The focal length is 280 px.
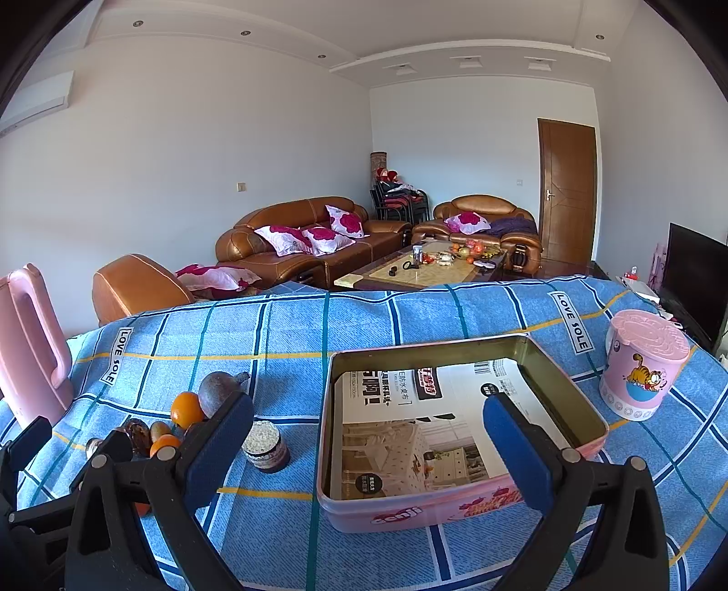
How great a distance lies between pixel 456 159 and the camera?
11.394 feet

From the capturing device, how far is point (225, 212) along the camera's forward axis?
221.6 centimetres

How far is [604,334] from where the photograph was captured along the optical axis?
27.2 centimetres

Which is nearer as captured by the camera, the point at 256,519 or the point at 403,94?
the point at 256,519

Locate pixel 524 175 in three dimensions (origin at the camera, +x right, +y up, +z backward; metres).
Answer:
(2.194, 1.920, -3.112)

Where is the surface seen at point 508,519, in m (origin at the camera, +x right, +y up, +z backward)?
(0.094, -0.137, -0.130)

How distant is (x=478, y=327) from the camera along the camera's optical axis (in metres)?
0.302

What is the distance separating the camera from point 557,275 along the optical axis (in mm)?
2863

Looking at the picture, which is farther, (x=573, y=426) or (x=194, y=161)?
(x=194, y=161)

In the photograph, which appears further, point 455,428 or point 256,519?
point 455,428

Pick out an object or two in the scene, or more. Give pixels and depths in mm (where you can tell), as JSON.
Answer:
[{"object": "pink lidded cup", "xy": [642, 364]}, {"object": "pink tin", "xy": [460, 432], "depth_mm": 209}]

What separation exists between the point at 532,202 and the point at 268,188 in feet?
11.167

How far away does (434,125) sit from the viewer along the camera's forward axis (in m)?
3.399

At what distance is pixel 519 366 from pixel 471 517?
0.584 ft

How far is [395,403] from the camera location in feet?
0.808

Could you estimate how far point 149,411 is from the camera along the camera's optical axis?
0.751ft

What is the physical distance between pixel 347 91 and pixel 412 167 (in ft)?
5.167

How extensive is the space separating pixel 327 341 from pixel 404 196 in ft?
11.987
